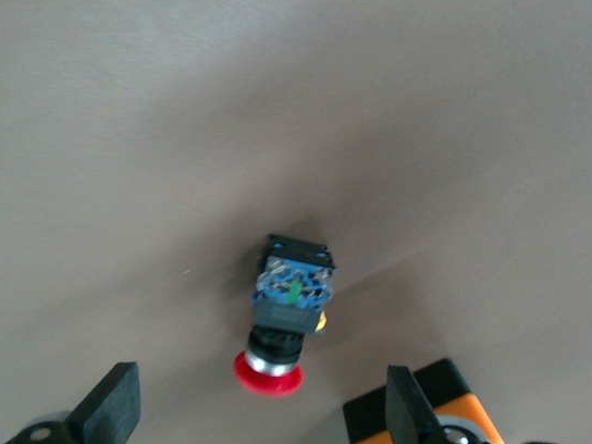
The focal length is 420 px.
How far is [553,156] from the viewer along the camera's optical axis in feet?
0.713

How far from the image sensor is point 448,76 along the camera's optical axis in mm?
200

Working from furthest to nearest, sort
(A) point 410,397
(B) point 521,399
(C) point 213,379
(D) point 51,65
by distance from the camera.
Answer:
1. (B) point 521,399
2. (C) point 213,379
3. (D) point 51,65
4. (A) point 410,397

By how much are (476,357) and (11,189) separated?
278 millimetres

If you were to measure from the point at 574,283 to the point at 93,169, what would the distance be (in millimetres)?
274

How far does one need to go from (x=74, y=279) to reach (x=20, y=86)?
0.100 m

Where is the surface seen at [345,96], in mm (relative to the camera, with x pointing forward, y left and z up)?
(200, -24, 60)

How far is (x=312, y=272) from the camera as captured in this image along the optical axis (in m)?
0.204

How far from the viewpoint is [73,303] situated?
23.1cm

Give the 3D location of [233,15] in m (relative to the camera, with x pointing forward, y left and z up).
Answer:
(0.185, 0.028, 0.091)

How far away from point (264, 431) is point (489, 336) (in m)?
0.154

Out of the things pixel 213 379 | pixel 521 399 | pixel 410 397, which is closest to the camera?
pixel 410 397

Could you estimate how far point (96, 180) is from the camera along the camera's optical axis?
0.207 meters

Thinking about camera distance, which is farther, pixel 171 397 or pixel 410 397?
pixel 171 397

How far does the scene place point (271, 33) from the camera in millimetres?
188

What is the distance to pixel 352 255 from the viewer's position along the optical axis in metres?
0.231

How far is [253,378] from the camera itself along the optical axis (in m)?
0.221

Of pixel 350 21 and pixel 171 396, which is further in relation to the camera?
pixel 171 396

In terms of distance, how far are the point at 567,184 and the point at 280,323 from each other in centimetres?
16.9

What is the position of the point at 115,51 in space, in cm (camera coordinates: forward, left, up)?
(18.7, 8.1, 7.6)

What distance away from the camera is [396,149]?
0.693 ft

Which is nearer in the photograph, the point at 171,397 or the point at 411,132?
the point at 411,132

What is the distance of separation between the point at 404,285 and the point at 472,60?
4.81 inches
